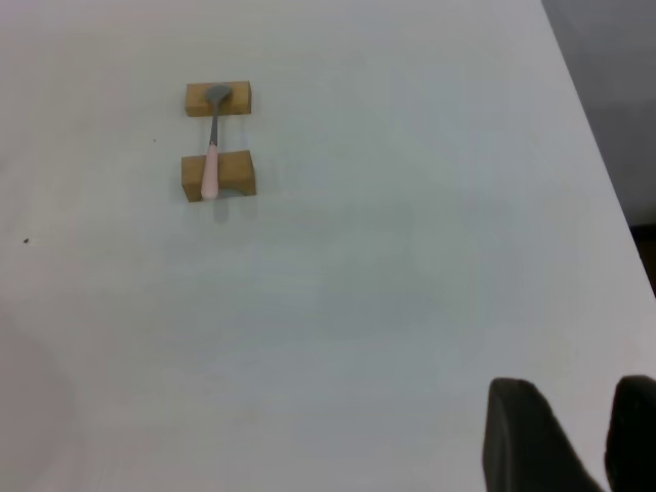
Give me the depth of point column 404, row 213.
54.5 centimetres.

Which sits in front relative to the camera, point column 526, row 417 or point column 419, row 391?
Point column 526, row 417.

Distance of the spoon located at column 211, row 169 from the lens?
52.2 centimetres.

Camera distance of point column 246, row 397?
46.8 centimetres.

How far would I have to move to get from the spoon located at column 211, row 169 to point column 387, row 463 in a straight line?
27.1 centimetres.

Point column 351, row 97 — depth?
60.9 centimetres.

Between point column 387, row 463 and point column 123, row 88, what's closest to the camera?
Point column 387, row 463.

